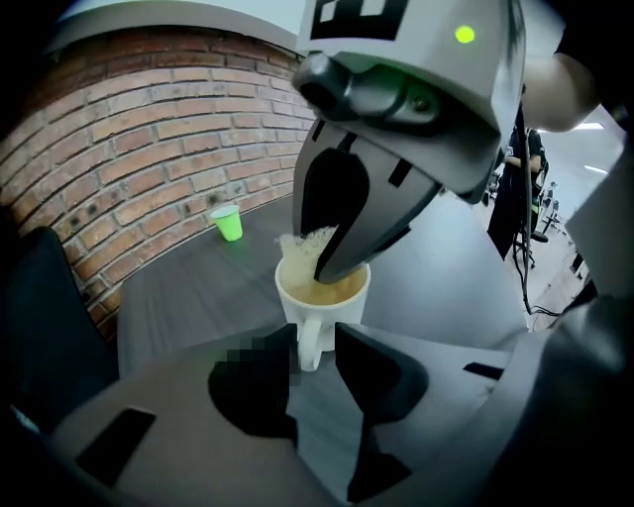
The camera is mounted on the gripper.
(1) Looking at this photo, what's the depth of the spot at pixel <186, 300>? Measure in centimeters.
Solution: 21.7 cm
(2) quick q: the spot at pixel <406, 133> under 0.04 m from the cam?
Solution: Nope
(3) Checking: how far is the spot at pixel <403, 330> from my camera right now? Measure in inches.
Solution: 6.5 in
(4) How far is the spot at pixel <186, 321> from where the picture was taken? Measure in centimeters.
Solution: 18.3 cm
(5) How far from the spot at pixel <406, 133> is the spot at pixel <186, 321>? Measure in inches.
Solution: 13.3 in
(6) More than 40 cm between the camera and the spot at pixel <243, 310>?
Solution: Nope
